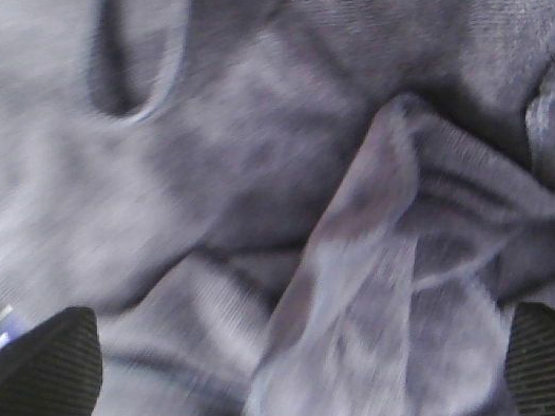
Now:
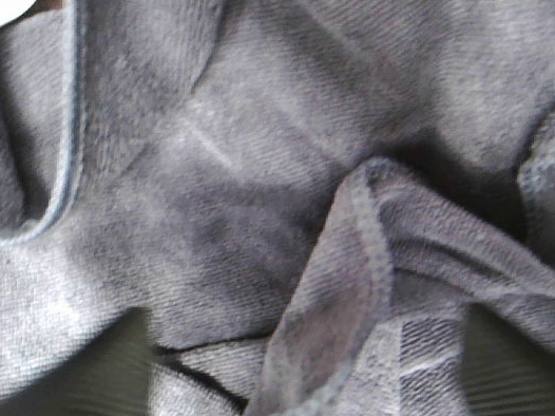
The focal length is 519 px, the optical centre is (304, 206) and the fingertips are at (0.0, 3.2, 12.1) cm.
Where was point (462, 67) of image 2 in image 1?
[487, 17]
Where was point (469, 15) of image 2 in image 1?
out of view
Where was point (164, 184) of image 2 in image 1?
[227, 105]
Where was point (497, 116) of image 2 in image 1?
[513, 59]
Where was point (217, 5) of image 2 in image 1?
out of view
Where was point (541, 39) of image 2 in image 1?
out of view
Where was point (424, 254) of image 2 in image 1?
[442, 180]
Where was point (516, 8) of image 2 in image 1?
out of view
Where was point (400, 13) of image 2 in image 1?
out of view
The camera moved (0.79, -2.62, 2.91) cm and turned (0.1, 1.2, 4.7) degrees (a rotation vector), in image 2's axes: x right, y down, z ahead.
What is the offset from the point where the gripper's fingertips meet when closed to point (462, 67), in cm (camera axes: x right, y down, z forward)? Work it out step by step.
Same point in image 1: (487, 17)
Lens distortion: small
Without the rotation = (487, 17) rotated by (-0.1, -1.2, -4.7) degrees = (459, 6)
Parallax in y = 6 - 67 = -61 px
Pixels from centre = 6 - 206 = -200 px
Depth = (focal length * move down - pixels from centre * move ahead) / parallax = (519 * (-2.62) - (-200) * 2.91) / (-61) = (-1359.78 - (-582)) / (-61) = -777.78 / (-61) = 12.8 cm
Right of the camera = (x - centre x) * depth / focal length = (462 - 304) * 12.8 / 519 = 3.9 cm
Down from the camera = (y - centre y) * depth / focal length = (67 - 206) * 12.8 / 519 = -3.4 cm
From the fingertips = (right, down, depth) - fingertips = (3.9, -3.4, 12.8) - (0.0, 3.2, 12.1) = (3.9, -6.6, 0.7) cm
Between the fingers? no
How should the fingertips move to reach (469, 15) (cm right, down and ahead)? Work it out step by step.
Same point in image 1: out of view, so can't triangulate
Depth ≈ 12.1 cm
Right of the camera = (x - centre x) * depth / focal length = (469 - 304) * 12.1 / 519 = 3.8 cm
Down from the camera = (y - centre y) * depth / focal length = (15 - 206) * 12.1 / 519 = -4.5 cm
From the fingertips = (right, down, depth) - fingertips = (3.8, -4.5, 12.1) - (0.0, 3.2, 12.1) = (3.8, -7.7, 0.0) cm
Between the fingers? no
